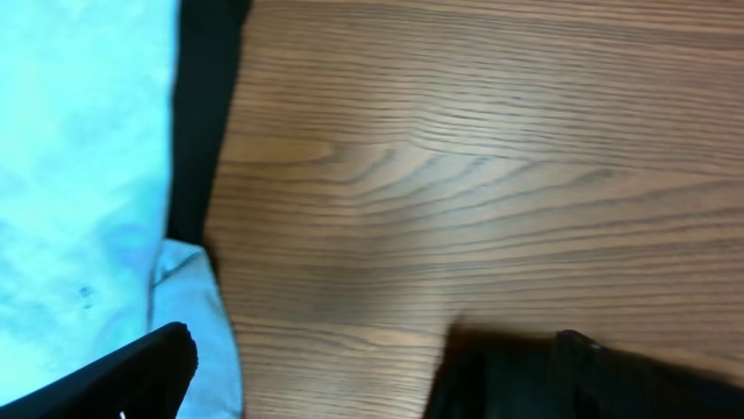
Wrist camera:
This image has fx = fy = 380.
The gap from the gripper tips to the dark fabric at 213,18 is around 216 millimetres.
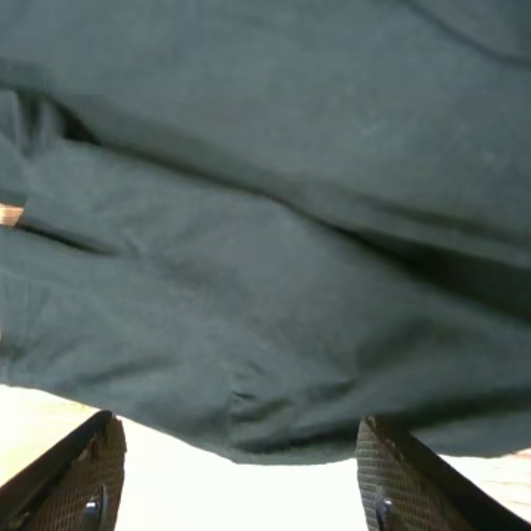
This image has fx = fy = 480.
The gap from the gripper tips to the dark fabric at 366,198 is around 156 millimetres.
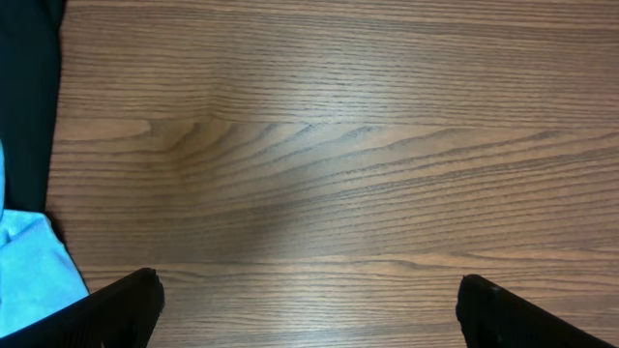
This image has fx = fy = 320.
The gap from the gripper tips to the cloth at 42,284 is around 272 millimetres.
